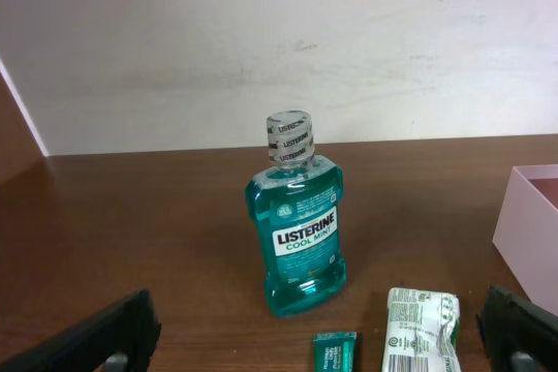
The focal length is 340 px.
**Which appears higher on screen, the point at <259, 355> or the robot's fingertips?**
In the photo, the robot's fingertips appear higher than the point at <259, 355>.

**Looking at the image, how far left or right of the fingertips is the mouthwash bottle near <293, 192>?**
2 cm to the left to line up with the mouthwash bottle near <293, 192>.

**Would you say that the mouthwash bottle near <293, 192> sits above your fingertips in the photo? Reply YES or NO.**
YES.

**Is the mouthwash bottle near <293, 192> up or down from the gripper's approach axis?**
In the gripper's frame, the vertical direction toward the mouthwash bottle near <293, 192> is down.

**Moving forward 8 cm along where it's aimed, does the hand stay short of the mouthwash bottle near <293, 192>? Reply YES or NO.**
YES

